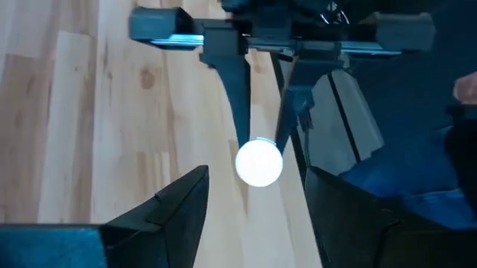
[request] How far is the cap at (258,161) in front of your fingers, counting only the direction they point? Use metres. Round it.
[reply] 0.02 m
